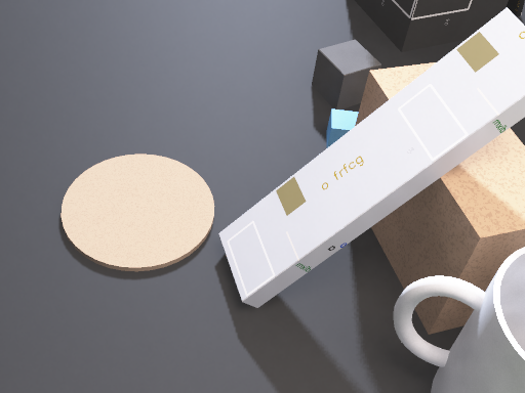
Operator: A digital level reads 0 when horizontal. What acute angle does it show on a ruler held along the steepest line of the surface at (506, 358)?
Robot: about 90°
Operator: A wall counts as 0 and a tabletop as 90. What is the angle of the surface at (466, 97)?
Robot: about 45°
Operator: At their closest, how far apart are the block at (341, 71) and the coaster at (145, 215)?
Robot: about 13.5 centimeters
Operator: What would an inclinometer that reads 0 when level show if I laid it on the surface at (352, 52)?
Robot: about 0°
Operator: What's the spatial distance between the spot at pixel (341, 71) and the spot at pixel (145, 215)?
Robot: about 19.2 centimeters
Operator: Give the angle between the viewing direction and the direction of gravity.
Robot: about 43°
